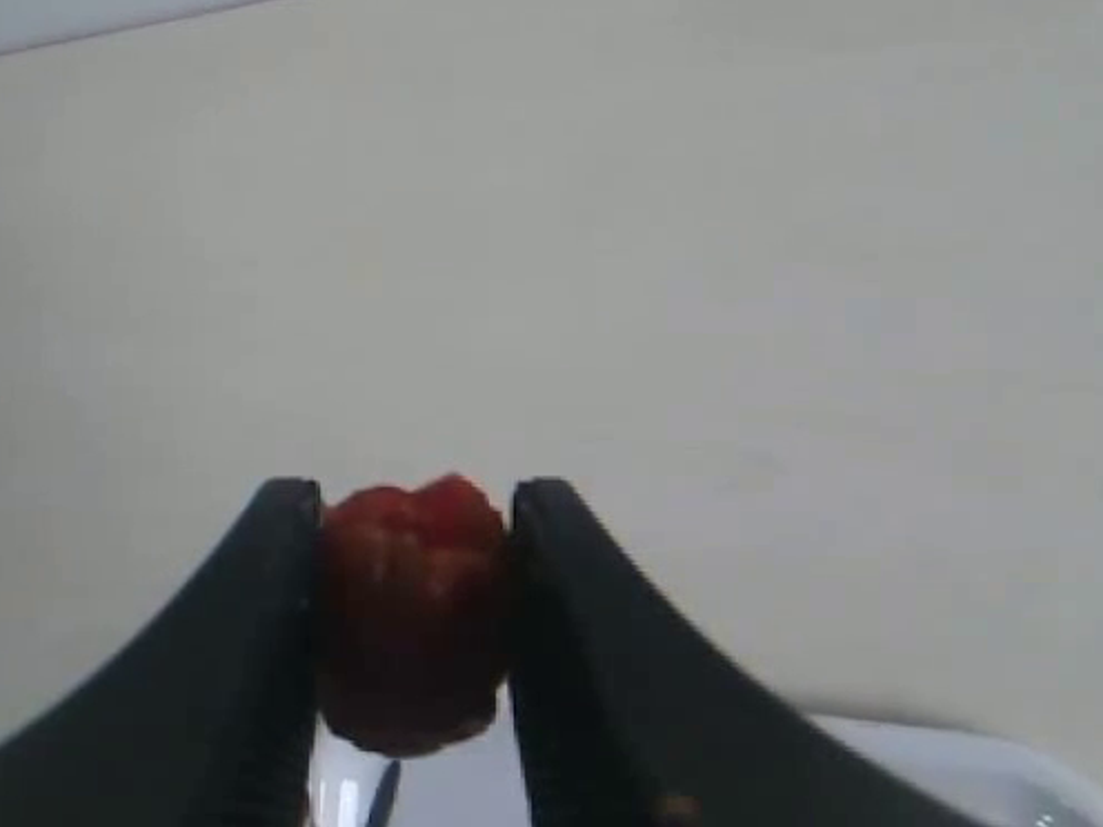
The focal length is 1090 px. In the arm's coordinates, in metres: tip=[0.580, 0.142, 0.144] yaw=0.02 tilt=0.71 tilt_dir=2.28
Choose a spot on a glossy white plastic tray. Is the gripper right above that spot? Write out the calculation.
Glossy white plastic tray: at (1008, 785)
Spot straight below the gripper: (409, 545)
Error right in the image ≈ 0.056 m
Error up in the image ≈ -0.057 m
Image right, in the arm's axes = (cos(yaw), sin(yaw)) = (cos(0.02), sin(0.02)) = (1.000, 0.020)
Image up, in the arm's axes = (-sin(yaw), cos(yaw)) = (-0.020, 1.000)
Move = error right × image right + error up × image up = 0.056 × (1.000, 0.020) + (-0.057) × (-0.020, 1.000) = (0.057, -0.056) m
Target = tip + move = (0.580, 0.142) + (0.057, -0.056) = (0.637, 0.086) m
Length of the move = √(0.057² + (-0.056)²) = 0.080 m
Lined up (within 0.02 m)? 0.080 ≥ 0.02, so no
